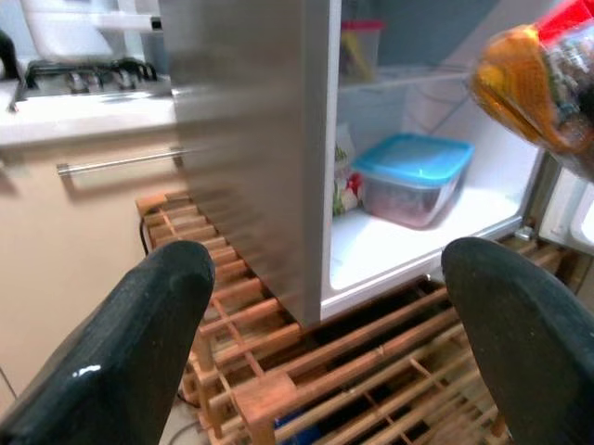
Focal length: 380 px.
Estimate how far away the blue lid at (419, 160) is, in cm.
50.8
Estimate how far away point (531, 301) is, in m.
0.069
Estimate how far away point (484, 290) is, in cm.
8.3
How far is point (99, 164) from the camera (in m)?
0.609
